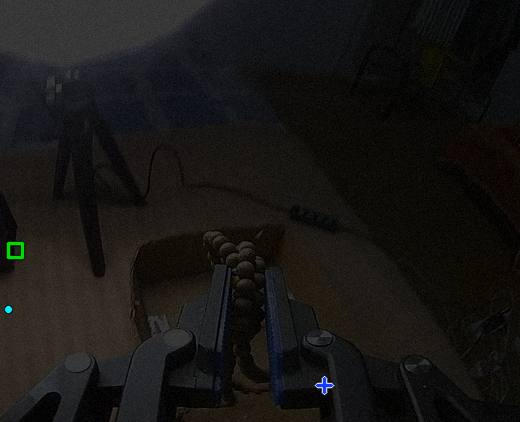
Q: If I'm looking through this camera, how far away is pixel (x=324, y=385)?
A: Pixel (x=324, y=385) sits about 0.069m away.
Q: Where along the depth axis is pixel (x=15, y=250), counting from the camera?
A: 0.281m.
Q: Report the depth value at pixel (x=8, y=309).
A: Approximately 0.235m.
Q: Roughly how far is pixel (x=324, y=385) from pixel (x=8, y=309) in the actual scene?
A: Estimated: 0.318m.
